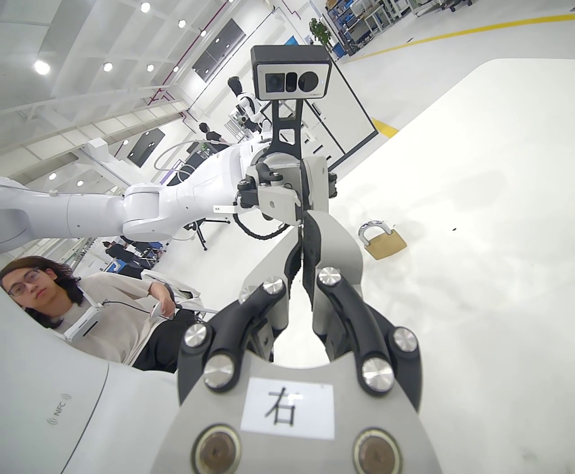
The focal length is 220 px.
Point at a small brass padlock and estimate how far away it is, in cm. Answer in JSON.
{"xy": [390, 242], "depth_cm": 27.7}
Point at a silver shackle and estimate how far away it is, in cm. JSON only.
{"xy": [370, 224], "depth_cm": 27.5}
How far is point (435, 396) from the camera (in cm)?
16.8
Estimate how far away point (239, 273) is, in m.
2.663
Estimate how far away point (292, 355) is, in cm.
30.5
